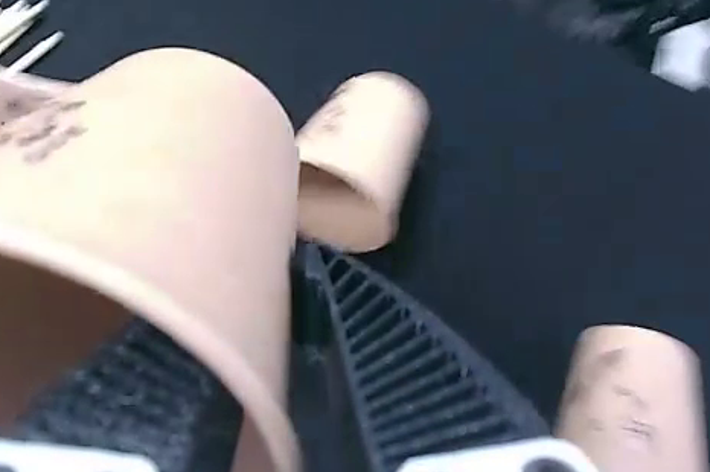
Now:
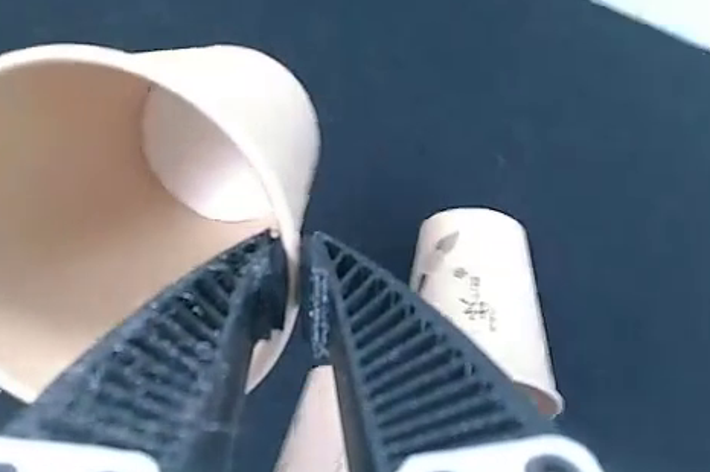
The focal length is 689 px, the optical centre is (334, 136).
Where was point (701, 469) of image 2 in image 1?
out of view
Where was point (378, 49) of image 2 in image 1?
[535, 153]
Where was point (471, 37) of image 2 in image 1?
[627, 152]
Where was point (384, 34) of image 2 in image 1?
[542, 140]
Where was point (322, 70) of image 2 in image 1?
[481, 167]
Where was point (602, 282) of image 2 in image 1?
out of view
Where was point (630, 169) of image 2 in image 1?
out of view
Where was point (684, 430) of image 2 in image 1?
out of view
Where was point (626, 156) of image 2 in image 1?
out of view
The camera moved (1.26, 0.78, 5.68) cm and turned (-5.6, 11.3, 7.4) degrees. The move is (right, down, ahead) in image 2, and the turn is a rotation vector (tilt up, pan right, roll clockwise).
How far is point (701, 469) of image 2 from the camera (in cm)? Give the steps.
In image 1: out of view, so can't triangulate
Depth by eye ≈ 38.7 cm
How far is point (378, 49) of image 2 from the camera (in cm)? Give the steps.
In image 1: (535, 153)
Lens distortion: small
With the camera's turn undone = (535, 153) rotated by (5.6, -11.3, -7.4) degrees = (391, 70)
Parallax in y = 70 - 49 = 21 px
Pixels from centre = 70 - 136 = -66 px
Depth = (focal length × move down - pixels from centre × move ahead) / parallax = (689 × 0.78 - (-66) × 5.68) / 21 = (537.42 - (-374.88)) / 21 = 912.3 / 21 = 43.4 cm
